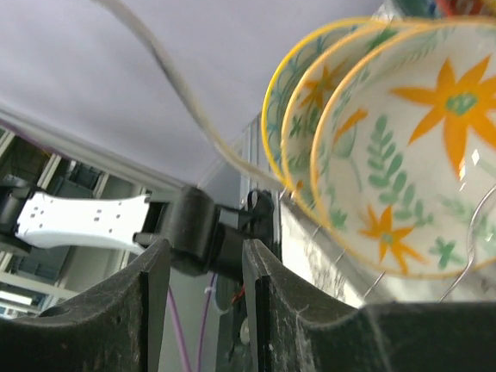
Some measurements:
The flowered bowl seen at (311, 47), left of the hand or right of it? right
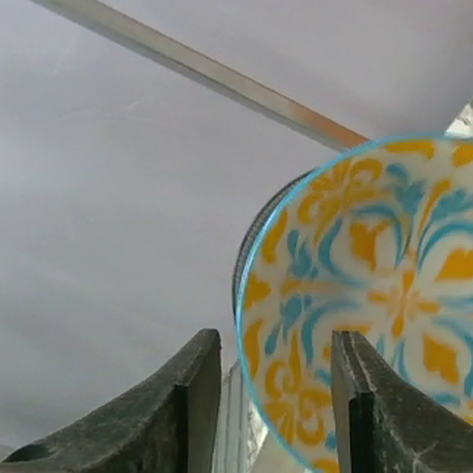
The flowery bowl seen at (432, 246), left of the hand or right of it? right
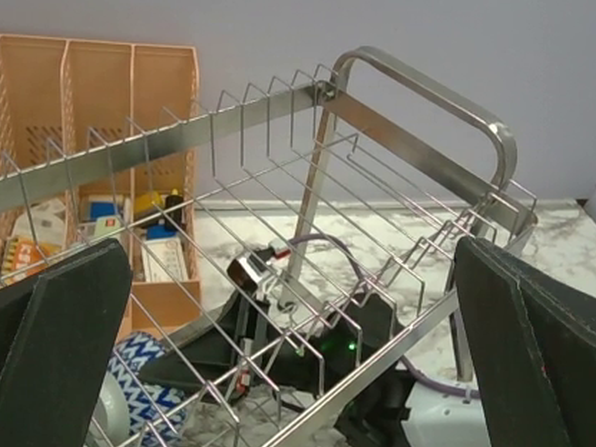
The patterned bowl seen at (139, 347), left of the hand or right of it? left
